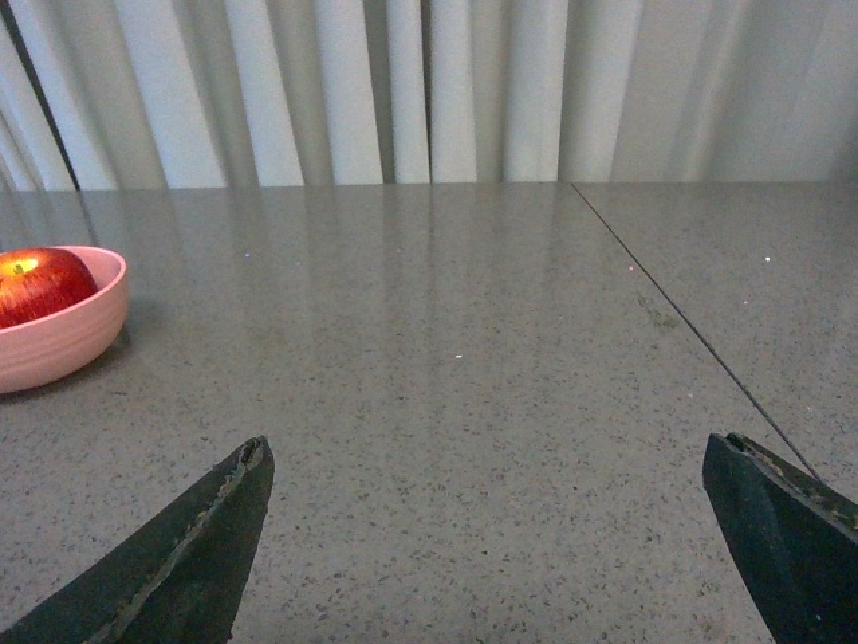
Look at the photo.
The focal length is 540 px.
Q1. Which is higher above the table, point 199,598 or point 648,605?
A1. Point 199,598

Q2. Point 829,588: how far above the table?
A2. 12.5 centimetres

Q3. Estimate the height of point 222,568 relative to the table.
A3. 12.2 centimetres

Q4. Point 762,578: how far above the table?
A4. 11.5 centimetres

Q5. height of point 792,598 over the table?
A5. 11.8 centimetres

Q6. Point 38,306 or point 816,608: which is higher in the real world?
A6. Point 816,608

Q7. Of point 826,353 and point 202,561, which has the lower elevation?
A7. Point 826,353

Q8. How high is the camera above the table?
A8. 19.3 centimetres

